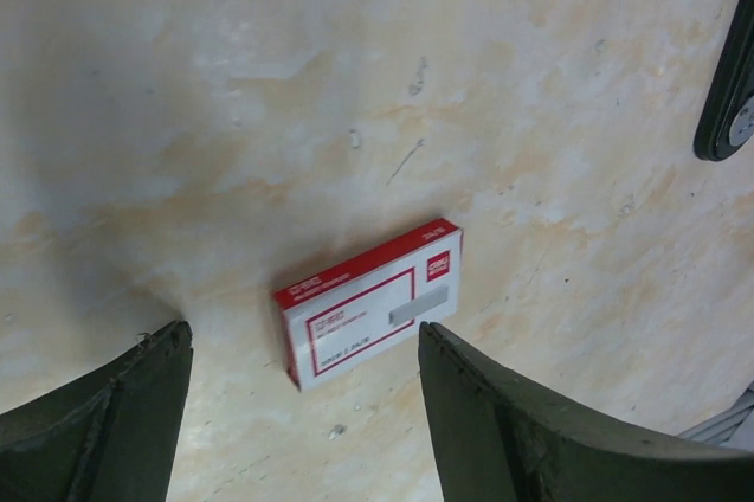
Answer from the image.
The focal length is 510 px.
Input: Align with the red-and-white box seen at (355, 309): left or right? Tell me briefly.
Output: Right, judging by the image.
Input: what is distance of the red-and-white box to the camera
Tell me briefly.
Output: Close to 16.7 cm.
